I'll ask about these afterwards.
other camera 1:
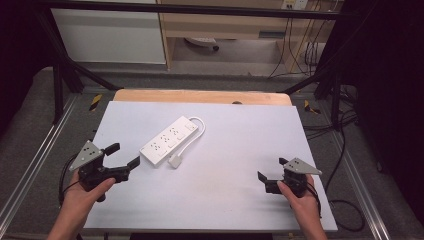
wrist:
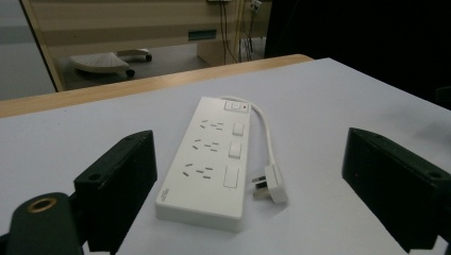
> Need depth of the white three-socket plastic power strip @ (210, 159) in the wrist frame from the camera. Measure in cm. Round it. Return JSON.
{"value_cm": 27}
